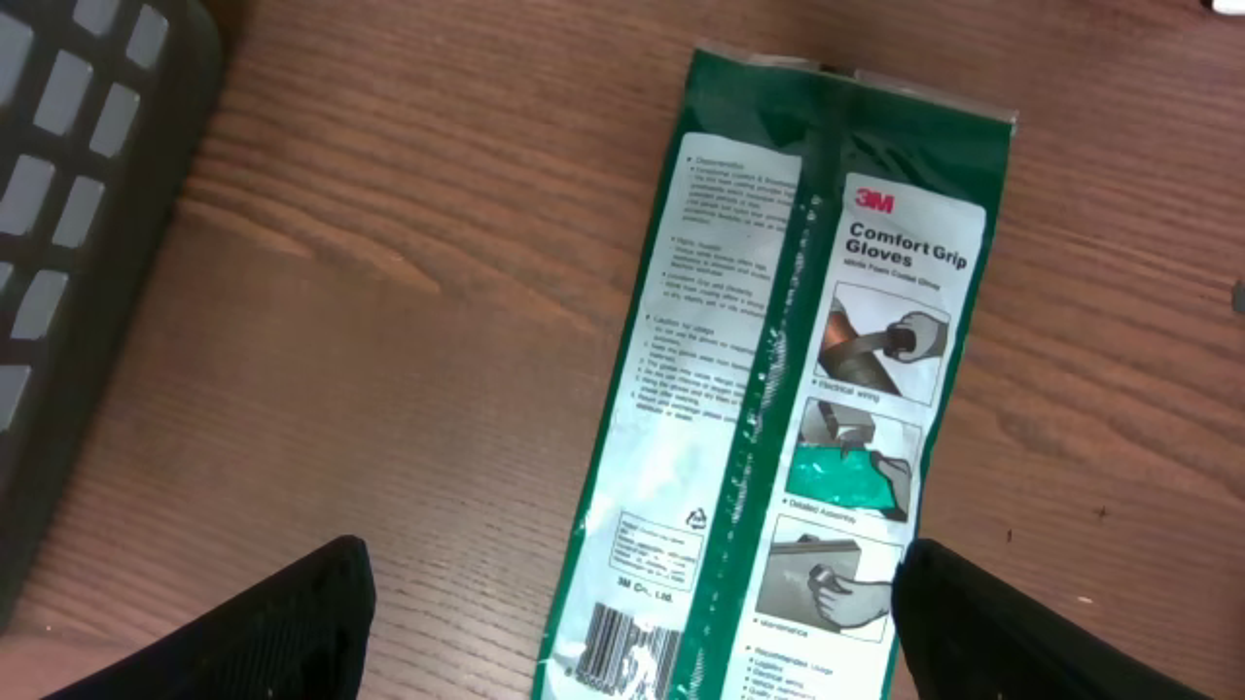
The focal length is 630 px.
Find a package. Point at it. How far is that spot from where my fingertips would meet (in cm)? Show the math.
Where the fingertips would meet: at (621, 574), depth ≈ 9.5 cm
Package: at (831, 187), depth ≈ 25.6 cm
Ahead = object depth - fingertip depth = 25.6 - 9.5 = 16.1 cm
Right of the fingertips ≈ 8.3 cm
Down from the fingertips ≈ -10.0 cm
Straight-line distance = √(ahead² + right² + down²) = √(16.1² + 8.3² + (-10.0)²) = 20.7 cm
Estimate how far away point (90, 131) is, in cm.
22.0
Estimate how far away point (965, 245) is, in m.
0.255
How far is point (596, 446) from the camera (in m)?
0.263
